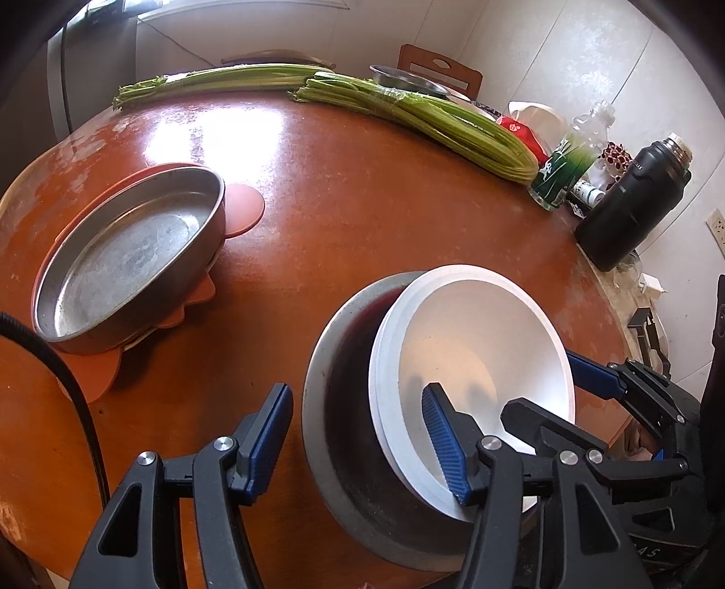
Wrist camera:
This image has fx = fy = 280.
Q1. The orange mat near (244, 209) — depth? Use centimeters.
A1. 14.2 centimeters

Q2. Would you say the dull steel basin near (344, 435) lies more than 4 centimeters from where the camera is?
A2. yes

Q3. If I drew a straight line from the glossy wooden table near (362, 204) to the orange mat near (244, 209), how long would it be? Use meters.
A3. 0.114 meters

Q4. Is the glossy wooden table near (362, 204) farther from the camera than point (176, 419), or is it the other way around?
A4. the glossy wooden table near (362, 204)

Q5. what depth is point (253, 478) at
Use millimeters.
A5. 67 millimeters

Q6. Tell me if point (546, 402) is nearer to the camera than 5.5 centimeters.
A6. no

